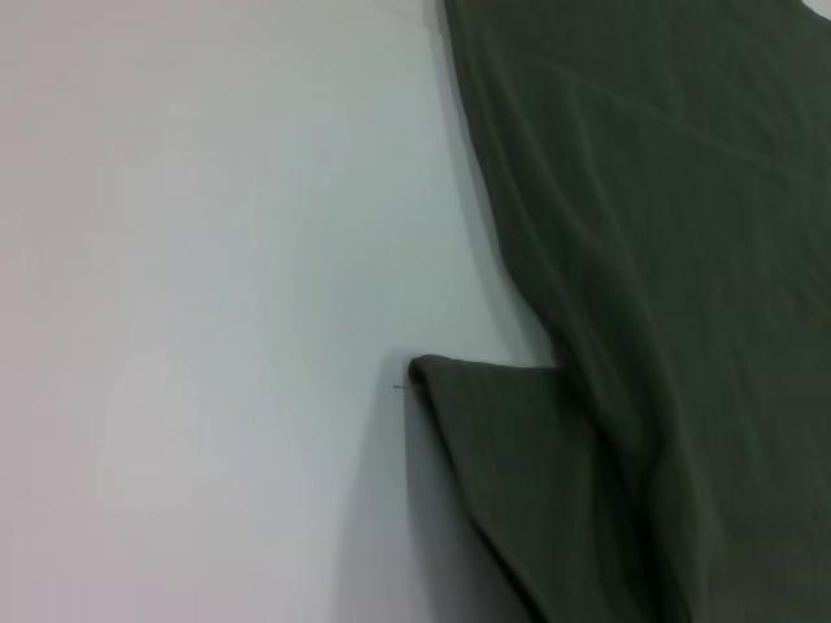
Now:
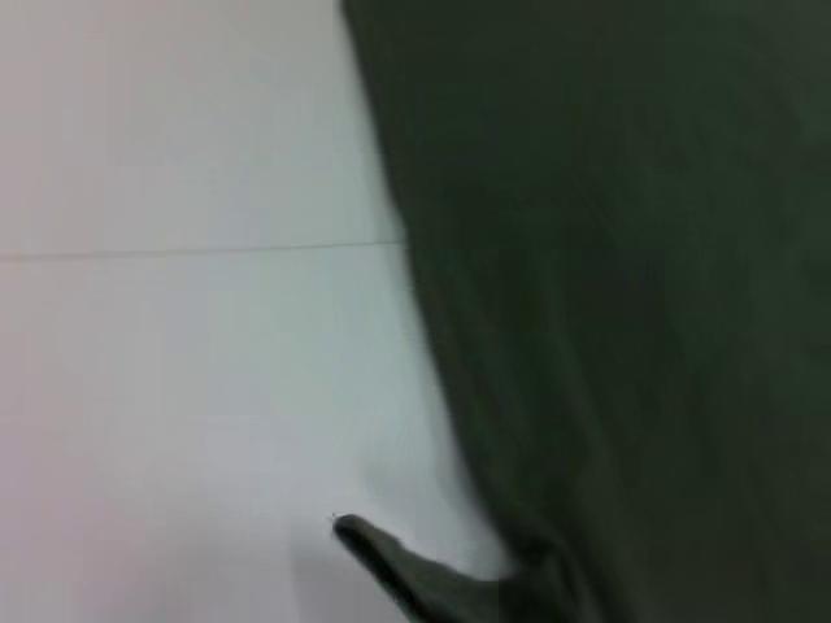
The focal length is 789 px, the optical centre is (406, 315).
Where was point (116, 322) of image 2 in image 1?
out of view
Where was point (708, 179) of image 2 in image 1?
[729, 126]
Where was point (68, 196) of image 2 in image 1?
out of view
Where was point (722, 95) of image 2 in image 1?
[749, 74]
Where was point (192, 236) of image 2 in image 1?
out of view
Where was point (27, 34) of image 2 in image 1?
out of view
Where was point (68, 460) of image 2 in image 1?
[54, 27]
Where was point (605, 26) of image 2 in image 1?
out of view
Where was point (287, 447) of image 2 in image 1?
[297, 132]
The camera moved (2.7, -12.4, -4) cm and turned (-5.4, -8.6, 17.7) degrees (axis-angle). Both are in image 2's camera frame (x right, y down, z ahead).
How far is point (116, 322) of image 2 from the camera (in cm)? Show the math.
Same point in image 1: out of view, so can't triangulate
Depth: about 30.5 cm
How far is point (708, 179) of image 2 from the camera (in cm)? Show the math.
Same point in image 1: (729, 126)
Lens distortion: small
Without the rotation = (729, 126) rotated by (5.4, 8.6, -17.7) degrees = (794, -90)
Disparity in y = -90 - 179 = -269 px
Pixels from centre = -90 - 315 = -405 px
Depth = (focal length * move down - pixels from centre * move ahead) / disparity = (789 * (-12.4) - (-405) * (-4)) / (-269) = (-9783.6 - 1620) / (-269) = -11403.6 / (-269) = 42.4 cm
